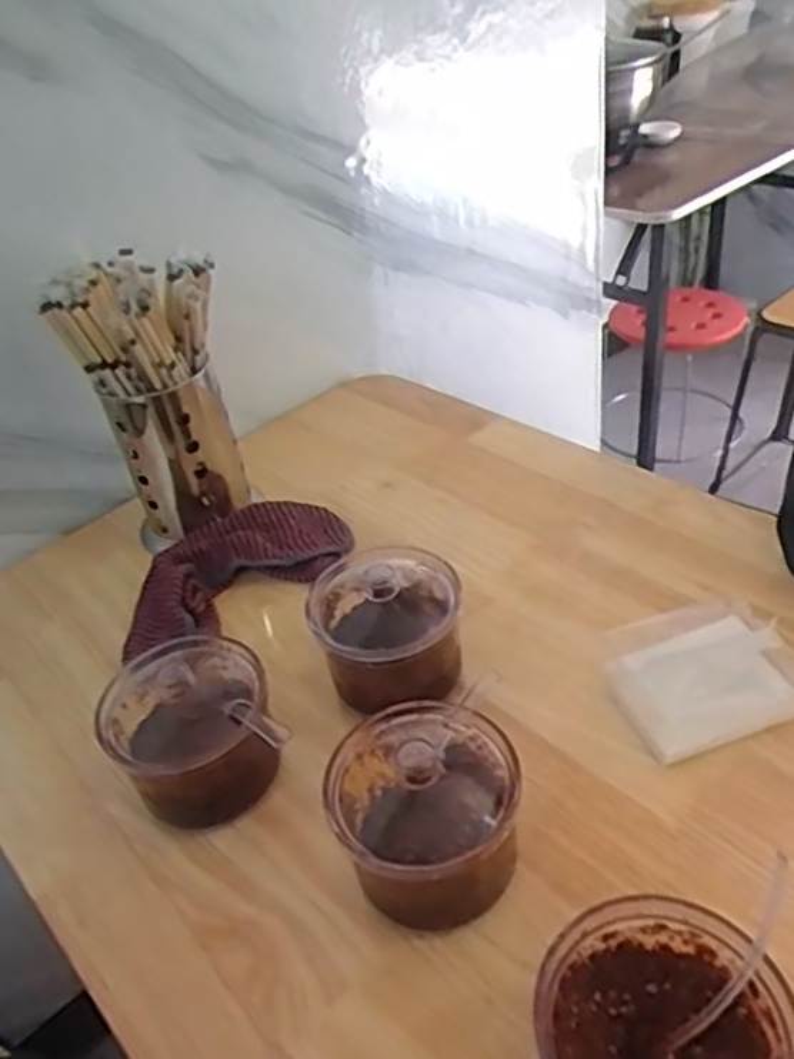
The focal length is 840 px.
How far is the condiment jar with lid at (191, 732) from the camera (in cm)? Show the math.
Edge pixels: (196, 635), (194, 830)
Actual size ≈ 12.2 cm
Size in pixels = √((196 - 194)² + (830 - 635)²) = 195 px
Distance from the camera = focal length · actual size / size in pixels = 840 · 12.2 / 195 = 52.6 cm
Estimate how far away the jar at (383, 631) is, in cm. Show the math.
Edge pixels: (373, 549), (373, 714)
Actual size ≈ 11.3 cm
Size in pixels = 714 - 549 = 165 px
Distance from the camera = focal length · actual size / size in pixels = 840 · 11.3 / 165 = 57.5 cm
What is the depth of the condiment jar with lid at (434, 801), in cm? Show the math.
Edge pixels: (421, 701), (421, 930)
Actual size ≈ 12.8 cm
Size in pixels = 930 - 701 = 229 px
Distance from the camera = focal length · actual size / size in pixels = 840 · 12.8 / 229 = 47.0 cm
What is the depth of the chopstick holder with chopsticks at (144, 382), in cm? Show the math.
Edge pixels: (112, 257), (230, 513)
Actual size ≈ 24.4 cm
Size in pixels = √((230 - 112)² + (513 - 257)²) = 282 px
Distance from the camera = focal length · actual size / size in pixels = 840 · 24.4 / 282 = 72.7 cm
